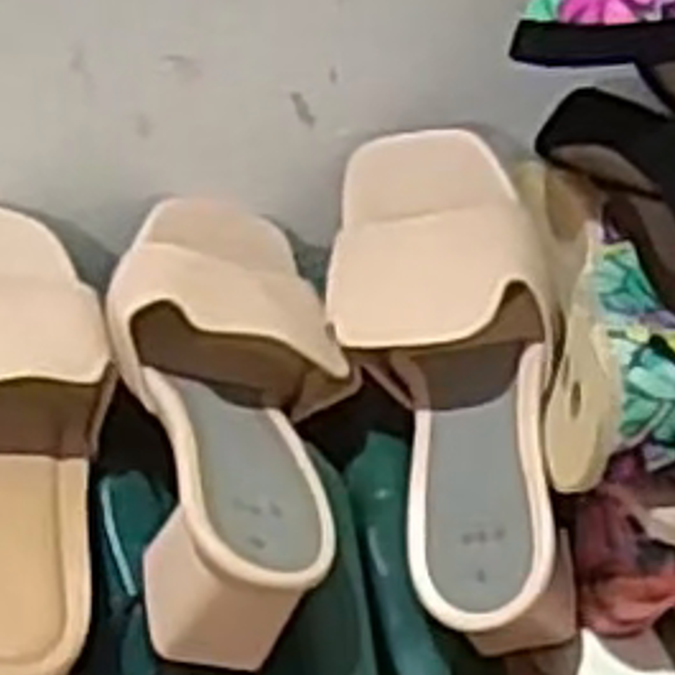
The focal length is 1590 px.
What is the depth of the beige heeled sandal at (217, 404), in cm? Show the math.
Edges: (193, 198), (256, 672)
Actual size ≈ 19.2 cm
Size in pixels = sqrt((256 - 193)^2 + (672 - 198)^2) = 478 px
Distance from the camera = focal length * actual size / size in pixels = 1590 * 19.2 / 478 = 63.9 cm
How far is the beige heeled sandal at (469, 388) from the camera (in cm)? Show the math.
Edges: (445, 127), (492, 656)
Actual size ≈ 22.0 cm
Size in pixels = sqrt((492 - 445)^2 + (656 - 127)^2) = 531 px
Distance from the camera = focal length * actual size / size in pixels = 1590 * 22.0 / 531 = 65.9 cm
